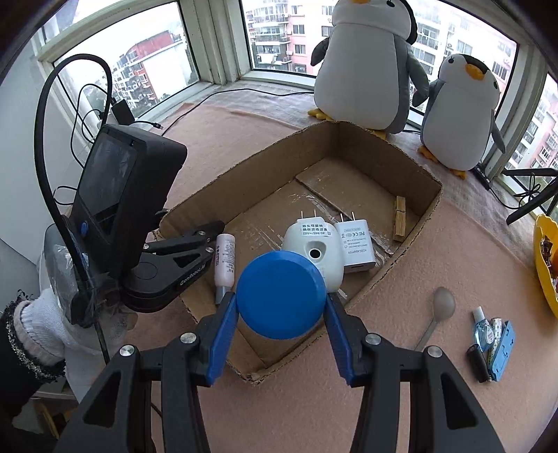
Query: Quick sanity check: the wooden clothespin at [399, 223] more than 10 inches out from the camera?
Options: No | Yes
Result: No
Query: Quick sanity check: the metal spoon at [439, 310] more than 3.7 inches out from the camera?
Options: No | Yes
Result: Yes
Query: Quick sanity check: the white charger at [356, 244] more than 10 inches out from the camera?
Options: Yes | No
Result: No
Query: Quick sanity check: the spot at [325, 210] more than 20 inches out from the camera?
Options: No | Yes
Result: No
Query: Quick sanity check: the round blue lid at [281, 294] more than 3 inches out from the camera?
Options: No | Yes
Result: Yes
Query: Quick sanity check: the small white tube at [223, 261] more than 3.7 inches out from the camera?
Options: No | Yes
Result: Yes
